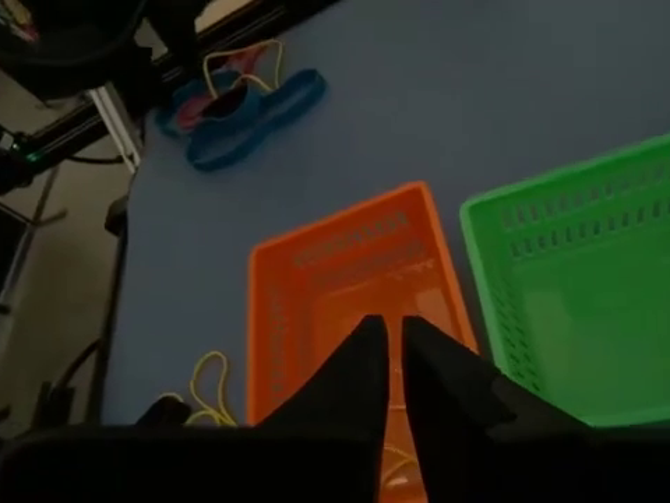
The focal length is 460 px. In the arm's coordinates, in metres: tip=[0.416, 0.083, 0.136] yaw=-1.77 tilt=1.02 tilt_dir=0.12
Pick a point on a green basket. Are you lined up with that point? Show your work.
Green basket: pixel (634, 246)
Going straight down, the gripper lands at: (509, 440)
Error right in the image ≈ 0.079 m
Error up in the image ≈ 0.087 m
Image right, in the arm's axes = (cos(yaw), sin(yaw)) = (cos(-1.77), sin(-1.77)) = (-0.198, -0.980)
Image up, in the arm's axes = (-sin(yaw), cos(yaw)) = (0.980, -0.198)
Move = error right × image right + error up × image up = 0.079 × (-0.198, -0.980) + 0.087 × (0.980, -0.198) = (0.070, -0.095) m
Target = tip + move = (0.416, 0.083) + (0.070, -0.095) = (0.486, -0.012) m
Length of the move = √(0.070² + (-0.095)²) = 0.118 m
Lined up (within 0.02 m)? 0.118 ≥ 0.02, so no
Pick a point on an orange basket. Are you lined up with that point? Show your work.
Orange basket: pixel (360, 264)
Going straight down, the gripper lands at: (509, 440)
Error right in the image ≈ -0.067 m
Error up in the image ≈ 0.107 m
Image right, in the arm's axes = (cos(yaw), sin(yaw)) = (cos(-1.77), sin(-1.77)) = (-0.198, -0.980)
Image up, in the arm's axes = (-sin(yaw), cos(yaw)) = (0.980, -0.198)
Move = error right × image right + error up × image up = -0.067 × (-0.198, -0.980) + 0.107 × (0.980, -0.198) = (0.118, 0.044) m
Target = tip + move = (0.416, 0.083) + (0.118, 0.044) = (0.534, 0.127) m
Length of the move = √(0.118² + 0.044²) = 0.126 m
Lined up (within 0.02 m)? 0.126 ≥ 0.02, so no
